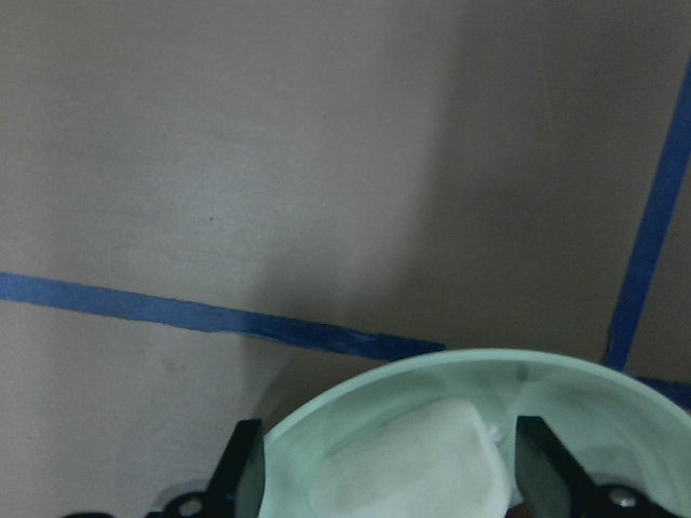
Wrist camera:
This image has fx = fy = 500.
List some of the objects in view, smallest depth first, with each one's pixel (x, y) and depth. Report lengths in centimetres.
white sponge: [439, 459]; 15.3 cm
light green bowl: [617, 426]; 17.5 cm

